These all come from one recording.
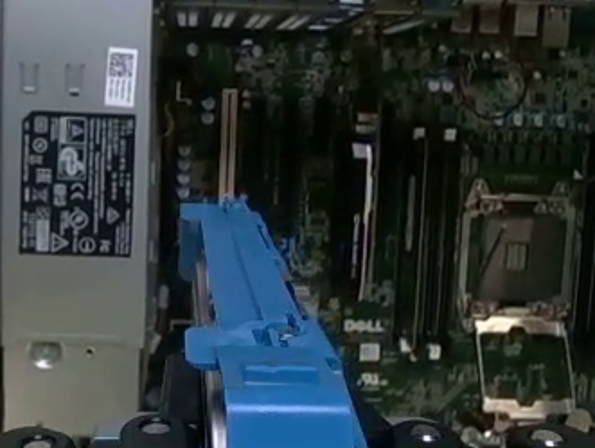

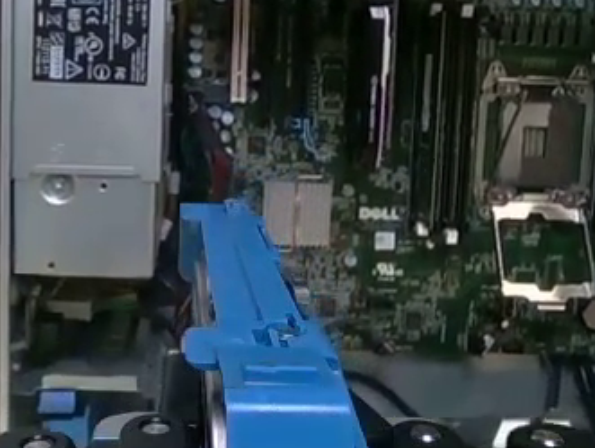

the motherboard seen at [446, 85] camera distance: 47 centimetres
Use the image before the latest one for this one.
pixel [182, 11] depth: 36 centimetres
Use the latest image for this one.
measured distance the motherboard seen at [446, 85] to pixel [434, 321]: 16 centimetres
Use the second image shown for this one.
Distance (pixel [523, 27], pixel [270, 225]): 21 centimetres
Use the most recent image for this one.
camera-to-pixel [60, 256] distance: 31 centimetres
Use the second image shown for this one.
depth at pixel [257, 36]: 45 centimetres
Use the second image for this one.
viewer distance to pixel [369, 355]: 51 centimetres
